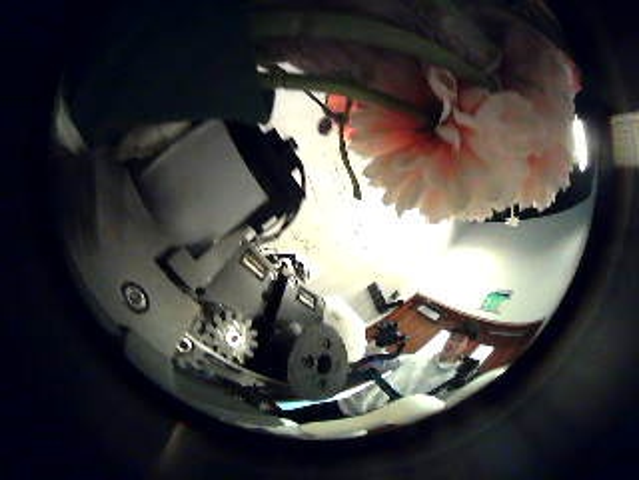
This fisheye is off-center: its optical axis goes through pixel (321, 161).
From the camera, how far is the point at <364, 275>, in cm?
About 121 centimeters from the camera.
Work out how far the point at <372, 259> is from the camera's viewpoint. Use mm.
Roughly 1269 millimeters from the viewpoint.
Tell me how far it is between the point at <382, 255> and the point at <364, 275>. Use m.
Straight line: 0.27 meters.
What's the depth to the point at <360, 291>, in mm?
1162 millimeters, roughly.
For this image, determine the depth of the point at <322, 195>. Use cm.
About 130 centimeters from the camera.
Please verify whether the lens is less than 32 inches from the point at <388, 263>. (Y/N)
N
